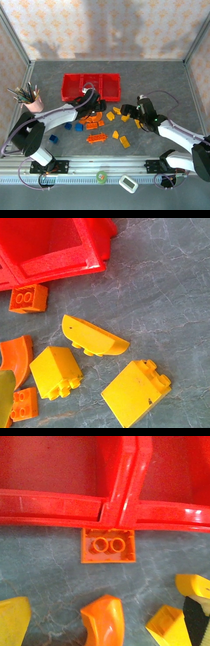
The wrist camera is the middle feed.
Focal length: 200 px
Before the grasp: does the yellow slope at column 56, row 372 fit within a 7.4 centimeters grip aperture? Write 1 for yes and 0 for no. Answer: 1
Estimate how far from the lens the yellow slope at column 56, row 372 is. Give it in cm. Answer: 18.1 centimeters
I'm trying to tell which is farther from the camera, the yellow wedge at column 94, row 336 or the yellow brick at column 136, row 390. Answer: the yellow wedge
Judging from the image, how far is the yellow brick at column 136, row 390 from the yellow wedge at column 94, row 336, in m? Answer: 0.057 meters
